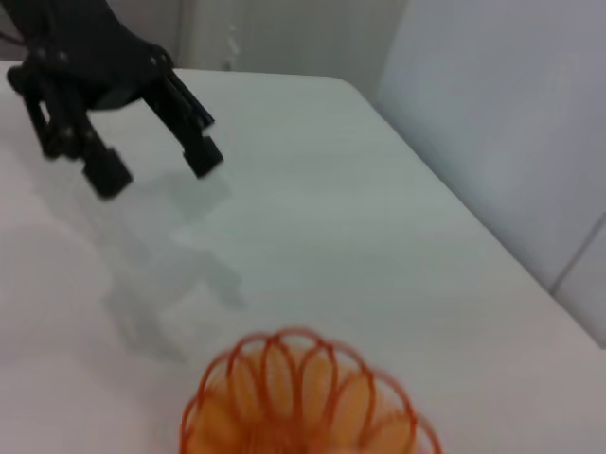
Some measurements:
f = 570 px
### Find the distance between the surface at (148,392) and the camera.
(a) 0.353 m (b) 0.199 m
a

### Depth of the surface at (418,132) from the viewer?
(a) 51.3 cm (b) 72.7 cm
b

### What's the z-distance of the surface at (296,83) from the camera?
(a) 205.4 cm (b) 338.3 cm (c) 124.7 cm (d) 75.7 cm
d

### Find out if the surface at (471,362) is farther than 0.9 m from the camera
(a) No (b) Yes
a

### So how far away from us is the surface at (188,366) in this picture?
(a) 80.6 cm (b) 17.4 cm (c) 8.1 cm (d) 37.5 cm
d

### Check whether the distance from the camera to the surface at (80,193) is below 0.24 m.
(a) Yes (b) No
b

